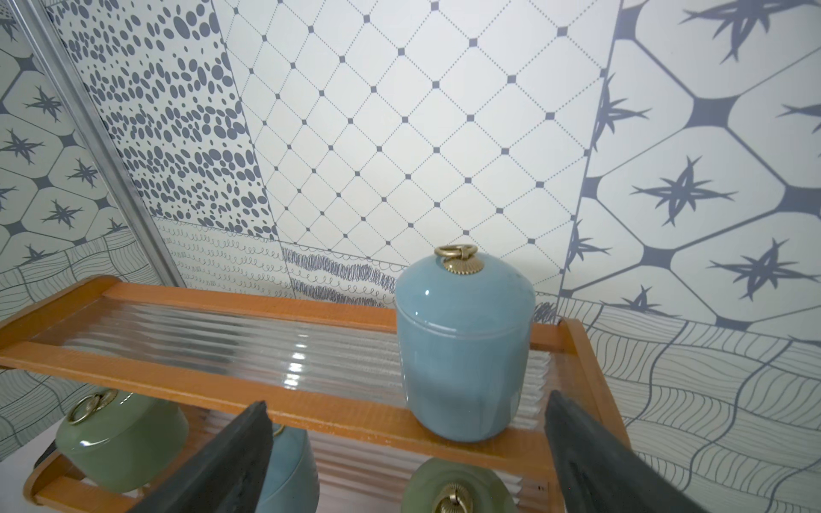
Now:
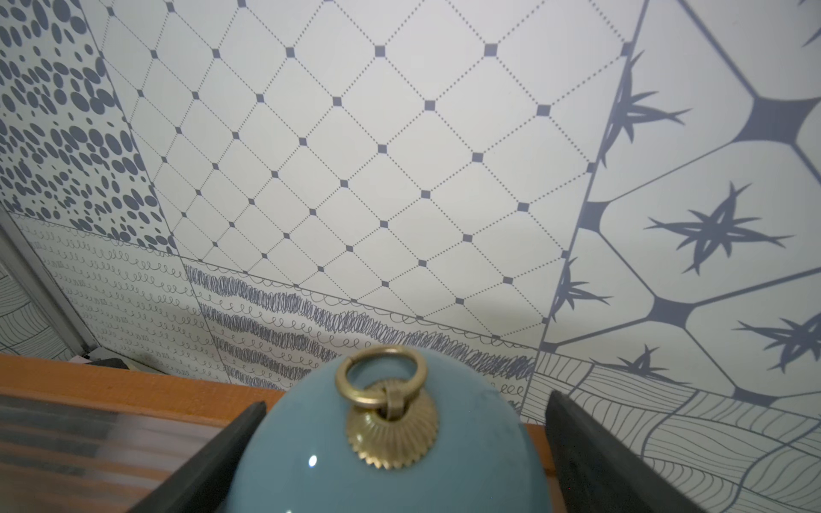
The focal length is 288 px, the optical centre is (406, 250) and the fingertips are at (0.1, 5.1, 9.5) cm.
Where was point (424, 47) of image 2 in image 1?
[466, 80]
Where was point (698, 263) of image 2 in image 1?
[672, 217]
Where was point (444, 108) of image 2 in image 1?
[480, 119]
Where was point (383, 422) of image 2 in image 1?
[460, 260]
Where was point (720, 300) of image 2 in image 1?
[693, 245]
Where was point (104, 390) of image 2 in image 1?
[272, 307]
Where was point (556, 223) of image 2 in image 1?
[564, 195]
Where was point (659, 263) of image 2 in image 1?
[644, 219]
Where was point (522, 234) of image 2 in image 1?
[540, 205]
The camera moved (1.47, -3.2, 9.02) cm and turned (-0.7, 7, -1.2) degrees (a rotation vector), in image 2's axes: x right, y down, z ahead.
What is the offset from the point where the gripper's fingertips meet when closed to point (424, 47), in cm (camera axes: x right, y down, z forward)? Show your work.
Same point in image 1: (466, 80)
Lens distortion: small, but non-square pixels can throw off triangulation
Depth by eye ≈ 17.3 cm
Right of the camera ≈ 1.1 cm
Down from the camera ≈ -11.4 cm
Offset = (right, down, depth) - fingertips = (1.1, -11.4, 17.3) - (0.1, 5.1, 9.5) = (1.0, -16.5, 7.8) cm
If I closed now, would that point be between the fingertips? no
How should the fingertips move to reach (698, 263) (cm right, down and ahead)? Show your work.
Same point in image 1: (672, 217)
Lens distortion: small
With the camera's turn undone = (672, 217) rotated by (0.7, -7, 1.2) degrees = (614, 221)
Shift in x = 614 - 698 = -84 px
Pixels from centre = 614 - 406 = 208 px
Depth = (focal length × move right - pixels from centre × move ahead) / shift = (288 × 1.47 - 208 × 9.02) / (-84) = (423.36 - 1876.16) / (-84) = -1452.8 / (-84) = 17.3 cm
Right of the camera = (x - centre x) × depth / focal length = (698 - 406) × 17.3 / 288 = 17.5 cm
Down from the camera = (y - centre y) × depth / focal length = (263 - 250) × 17.3 / 288 = 0.8 cm
Offset = (right, down, depth) - fingertips = (17.5, 0.8, 17.3) - (0.1, 5.1, 9.5) = (17.4, -4.3, 7.8) cm
If I closed now, would that point be between the fingertips? no
